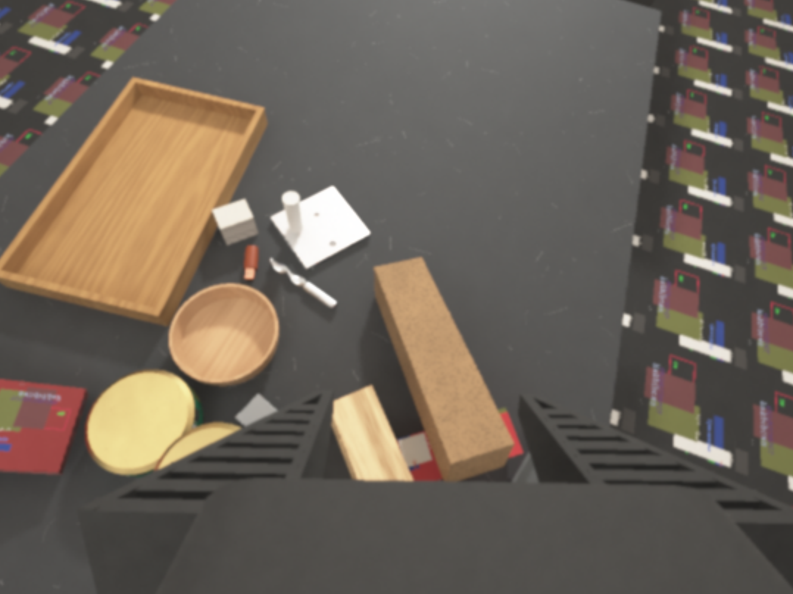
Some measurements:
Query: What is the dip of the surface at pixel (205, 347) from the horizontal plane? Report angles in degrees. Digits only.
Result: 0
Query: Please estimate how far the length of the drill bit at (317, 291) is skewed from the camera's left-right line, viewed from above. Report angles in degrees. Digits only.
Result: 35
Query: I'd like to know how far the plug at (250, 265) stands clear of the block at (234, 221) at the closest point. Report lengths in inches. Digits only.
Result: 0.6
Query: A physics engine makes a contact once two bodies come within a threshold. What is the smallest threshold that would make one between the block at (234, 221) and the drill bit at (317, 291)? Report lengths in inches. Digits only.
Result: 1.6
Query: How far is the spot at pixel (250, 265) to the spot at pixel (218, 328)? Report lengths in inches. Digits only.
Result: 2.9
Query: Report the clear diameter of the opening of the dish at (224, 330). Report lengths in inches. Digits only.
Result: 3.6
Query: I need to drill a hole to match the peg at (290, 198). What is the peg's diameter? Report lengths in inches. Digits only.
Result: 0.6
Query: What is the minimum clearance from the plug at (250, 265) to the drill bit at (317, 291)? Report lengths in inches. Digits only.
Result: 0.5
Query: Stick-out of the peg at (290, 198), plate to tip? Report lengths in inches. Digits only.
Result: 2.0
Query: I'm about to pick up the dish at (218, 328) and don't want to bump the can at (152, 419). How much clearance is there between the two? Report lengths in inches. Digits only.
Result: 0.3
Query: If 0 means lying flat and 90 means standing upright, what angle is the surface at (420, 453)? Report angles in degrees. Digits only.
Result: 0
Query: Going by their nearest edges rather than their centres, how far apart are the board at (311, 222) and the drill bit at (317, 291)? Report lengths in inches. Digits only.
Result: 0.4
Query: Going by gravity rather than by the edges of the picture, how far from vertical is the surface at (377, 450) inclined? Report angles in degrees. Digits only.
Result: 90
